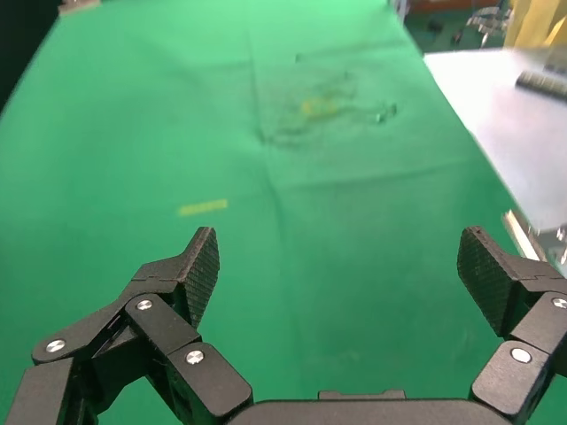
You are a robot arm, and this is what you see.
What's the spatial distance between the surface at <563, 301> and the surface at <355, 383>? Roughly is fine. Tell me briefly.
Estimated: 0.22 meters.
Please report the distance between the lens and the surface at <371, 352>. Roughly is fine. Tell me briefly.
The surface at <371, 352> sits about 0.30 meters away.
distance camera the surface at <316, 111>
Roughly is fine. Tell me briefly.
It's roughly 0.50 meters from the lens.
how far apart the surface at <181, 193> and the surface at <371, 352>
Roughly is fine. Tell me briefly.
0.26 meters
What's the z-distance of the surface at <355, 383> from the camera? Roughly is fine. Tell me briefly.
Roughly 0.29 meters from the viewpoint.
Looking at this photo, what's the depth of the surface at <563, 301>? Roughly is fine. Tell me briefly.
The depth is 0.09 meters.
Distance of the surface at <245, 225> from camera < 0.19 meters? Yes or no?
No.
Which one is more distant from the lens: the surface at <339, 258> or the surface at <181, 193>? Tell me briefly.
The surface at <181, 193> lies farther out.
